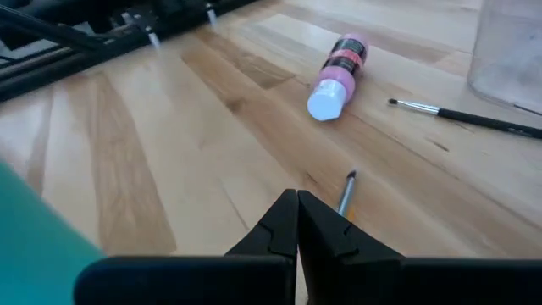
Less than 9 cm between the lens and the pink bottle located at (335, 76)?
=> No
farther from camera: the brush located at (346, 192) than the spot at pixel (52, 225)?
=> Yes
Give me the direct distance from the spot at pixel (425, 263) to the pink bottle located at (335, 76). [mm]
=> Just about 201 mm.
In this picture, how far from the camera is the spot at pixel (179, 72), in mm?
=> Close to 358 mm.
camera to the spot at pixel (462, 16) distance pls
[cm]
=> I'd estimate 31.3 cm.
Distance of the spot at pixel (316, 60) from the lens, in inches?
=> Estimated at 12.1 in.
